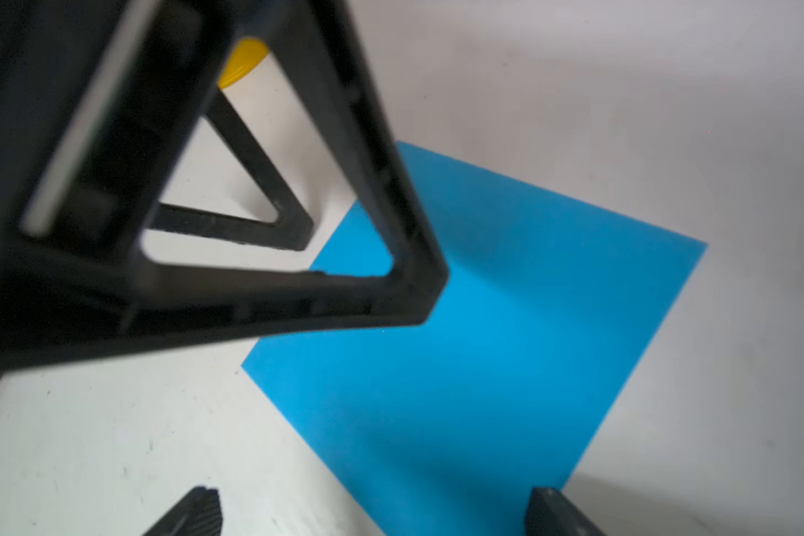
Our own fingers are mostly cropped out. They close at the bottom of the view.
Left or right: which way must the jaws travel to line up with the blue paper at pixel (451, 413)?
right
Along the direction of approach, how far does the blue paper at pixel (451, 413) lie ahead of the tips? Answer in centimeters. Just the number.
2.6
